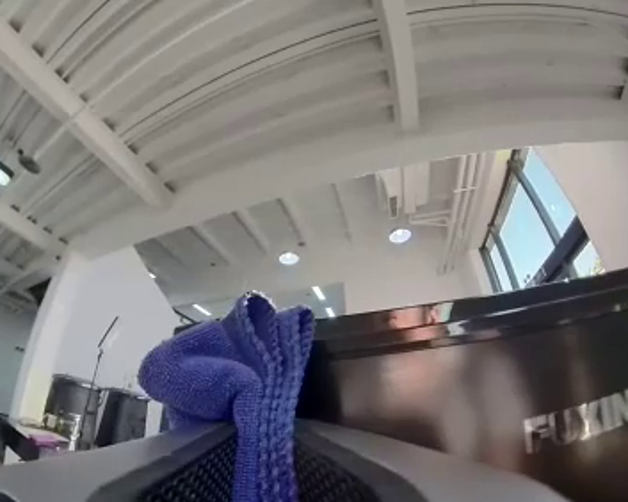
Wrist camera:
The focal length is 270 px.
Query: Distance from point (426, 120) to point (244, 456) (m)?
Result: 2.04 m
Query: Find which of the cloth at (246, 433) and point (232, 56) lies farther from the camera.
Result: point (232, 56)
Query: Quick one: depth of point (43, 80) (m)?
Result: 1.06 m
Query: Tell me: point (244, 456) or point (264, 189), which is nearer the camera?
Result: point (244, 456)
Query: What is the depth value of point (426, 120) (m)?
Result: 1.71 m
